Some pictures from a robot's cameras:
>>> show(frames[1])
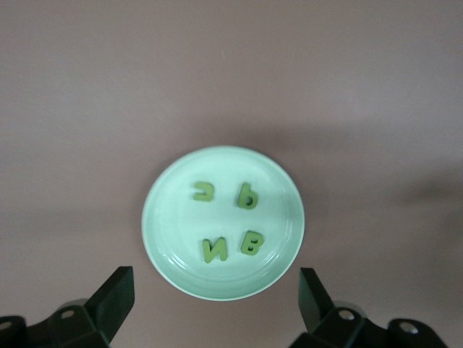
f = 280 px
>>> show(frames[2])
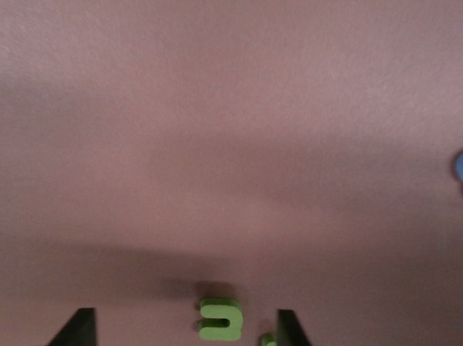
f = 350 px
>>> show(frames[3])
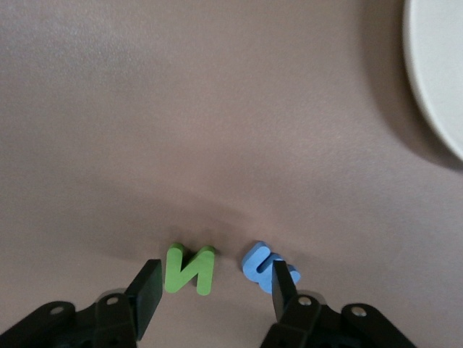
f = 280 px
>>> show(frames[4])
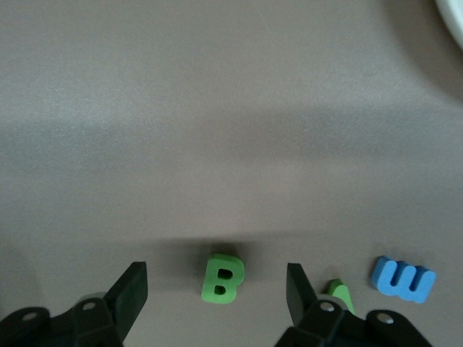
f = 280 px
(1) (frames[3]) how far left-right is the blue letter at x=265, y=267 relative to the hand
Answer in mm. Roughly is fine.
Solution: right by 31
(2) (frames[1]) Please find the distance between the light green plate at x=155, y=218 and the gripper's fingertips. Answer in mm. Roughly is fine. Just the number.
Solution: 206
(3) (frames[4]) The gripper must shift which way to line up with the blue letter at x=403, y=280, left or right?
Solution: right
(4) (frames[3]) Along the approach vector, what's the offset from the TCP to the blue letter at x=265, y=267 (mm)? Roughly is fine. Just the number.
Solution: 18
